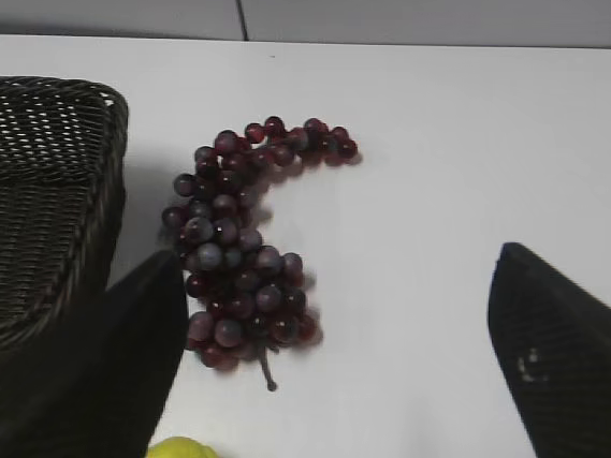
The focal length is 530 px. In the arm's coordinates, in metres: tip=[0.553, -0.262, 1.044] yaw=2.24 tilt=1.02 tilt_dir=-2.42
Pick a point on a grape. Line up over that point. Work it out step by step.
Grape: pixel (241, 242)
Going straight down, the gripper lands at: (367, 446)
Offset right in the image ≈ -0.081 m
Offset up in the image ≈ 0.120 m
Image right, in the arm's axes = (cos(yaw), sin(yaw)) = (cos(2.24), sin(2.24)) = (-0.620, 0.784)
Image up, in the arm's axes = (-sin(yaw), cos(yaw)) = (-0.784, -0.620)
Move = offset right * image right + offset up * image up = -0.081 * (-0.620, 0.784) + 0.120 * (-0.784, -0.620) = (-0.044, -0.138) m
New position = tip + move = (0.553, -0.262) + (-0.044, -0.138) = (0.509, -0.400) m
Distance to move = sqrt((-0.044)^2 + (-0.138)^2) = 0.145 m
Lined up before moving (within 0.02 m)? 0.145 >= 0.02, so no
